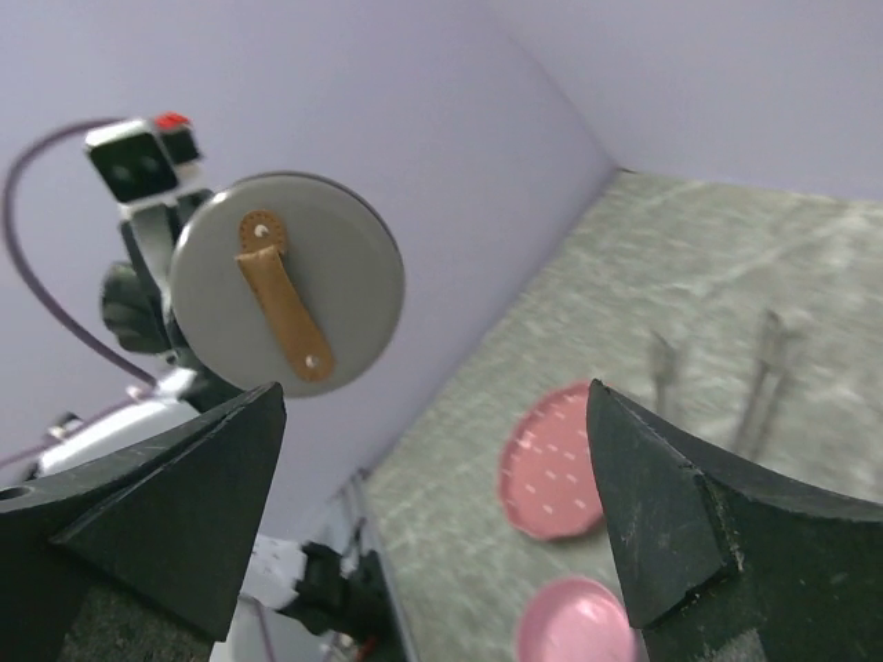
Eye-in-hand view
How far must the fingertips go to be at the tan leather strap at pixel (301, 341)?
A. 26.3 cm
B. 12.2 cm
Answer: B. 12.2 cm
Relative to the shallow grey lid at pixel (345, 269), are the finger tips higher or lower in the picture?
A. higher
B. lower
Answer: B. lower
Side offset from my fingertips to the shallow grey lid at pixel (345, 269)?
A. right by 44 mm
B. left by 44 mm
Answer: B. left by 44 mm
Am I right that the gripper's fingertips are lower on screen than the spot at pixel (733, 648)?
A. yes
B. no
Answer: B. no
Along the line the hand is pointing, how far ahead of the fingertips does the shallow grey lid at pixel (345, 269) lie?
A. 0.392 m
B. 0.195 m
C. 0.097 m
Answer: C. 0.097 m
